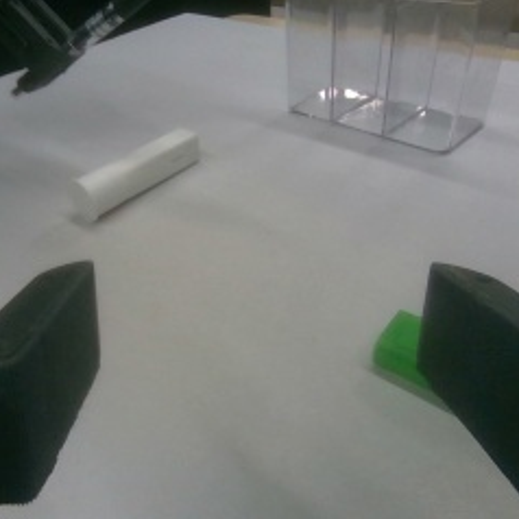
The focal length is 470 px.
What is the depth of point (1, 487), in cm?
6.8
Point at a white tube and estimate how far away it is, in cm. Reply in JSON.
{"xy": [121, 179], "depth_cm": 27.6}
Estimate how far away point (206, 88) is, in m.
0.42
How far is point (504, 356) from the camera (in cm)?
7.6
